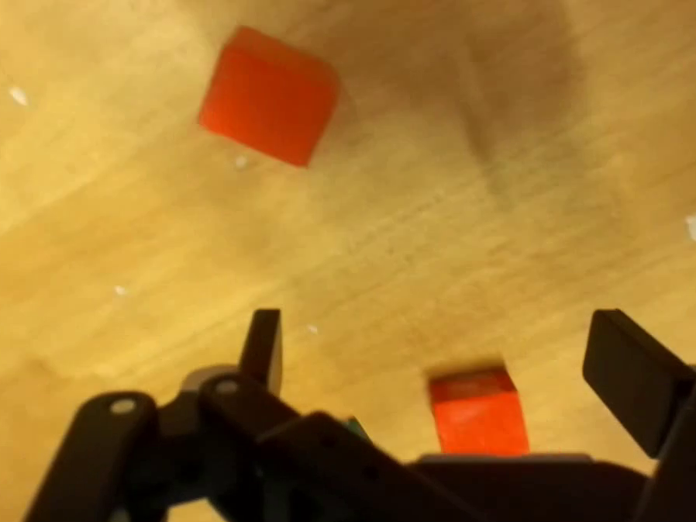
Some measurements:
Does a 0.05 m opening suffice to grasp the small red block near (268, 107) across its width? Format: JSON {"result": true}
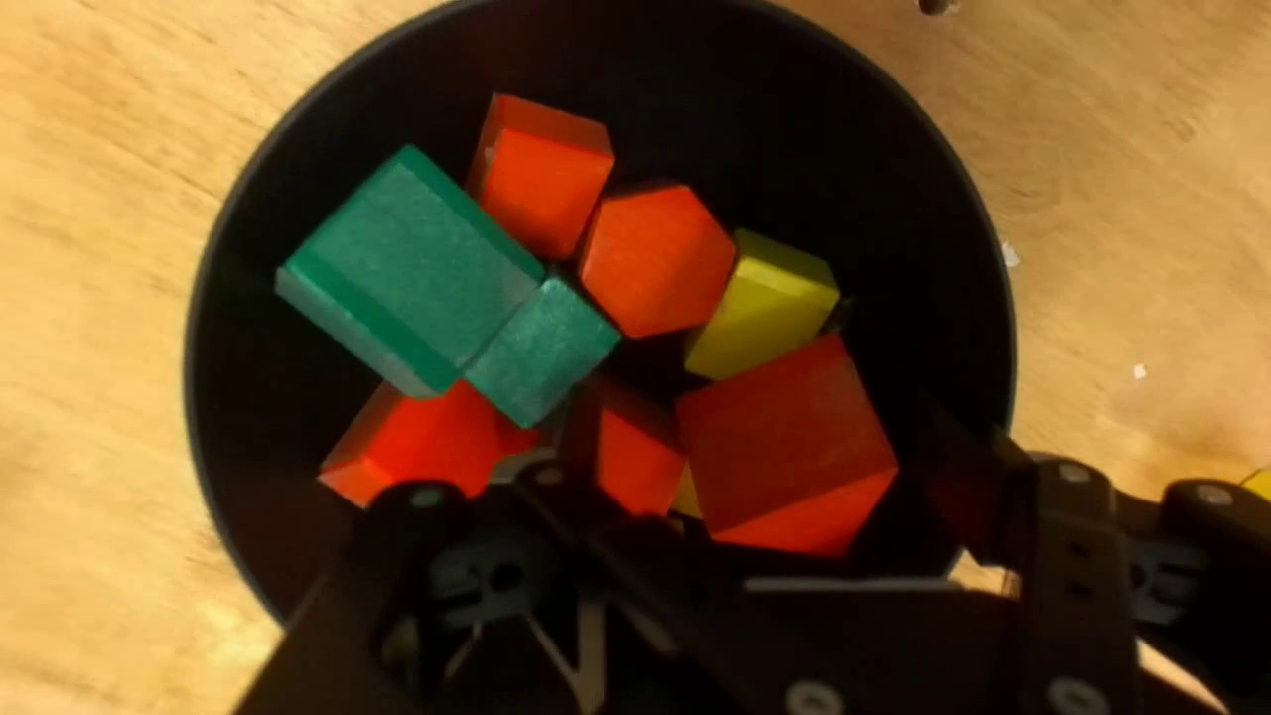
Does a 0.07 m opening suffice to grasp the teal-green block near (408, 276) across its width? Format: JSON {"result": true}
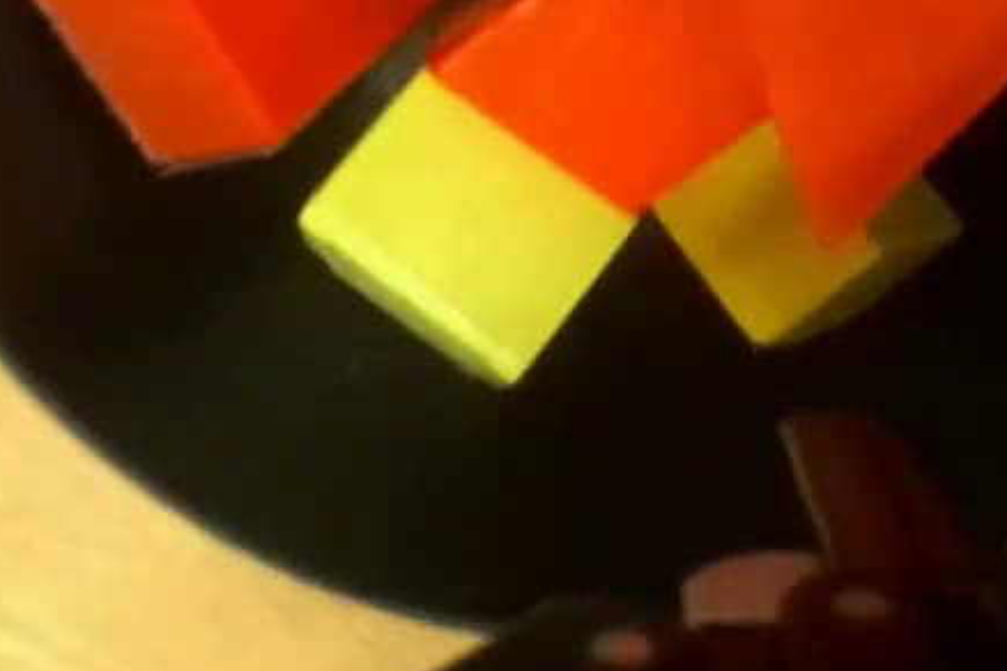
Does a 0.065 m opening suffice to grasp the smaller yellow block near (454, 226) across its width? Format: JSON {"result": true}
